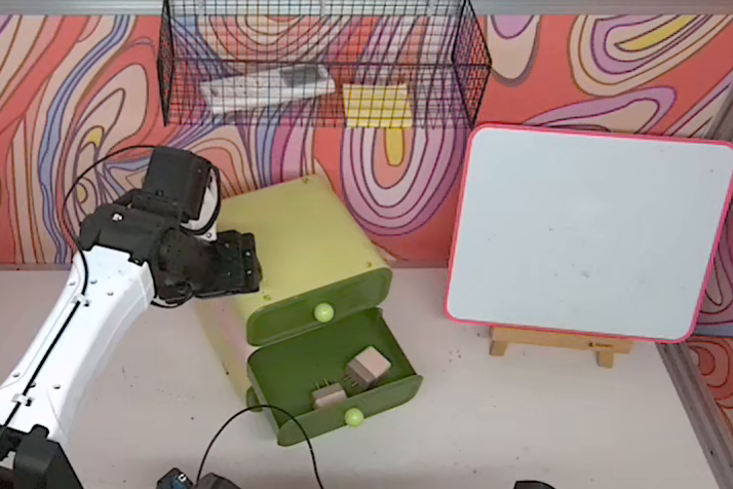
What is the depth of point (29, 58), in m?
0.989
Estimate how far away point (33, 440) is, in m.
0.528
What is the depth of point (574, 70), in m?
1.016
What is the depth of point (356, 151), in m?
1.105
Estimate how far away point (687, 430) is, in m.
1.035
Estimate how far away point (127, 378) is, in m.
1.087
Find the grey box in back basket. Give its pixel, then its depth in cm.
(255, 90), 90.8 cm
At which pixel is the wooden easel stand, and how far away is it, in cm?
(502, 339), 109.8 cm
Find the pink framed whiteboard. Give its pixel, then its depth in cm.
(556, 228), 102.7 cm
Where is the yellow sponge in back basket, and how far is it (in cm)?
(390, 99), 91.9 cm
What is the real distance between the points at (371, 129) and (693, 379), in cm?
61.8
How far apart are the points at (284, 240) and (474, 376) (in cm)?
36.8
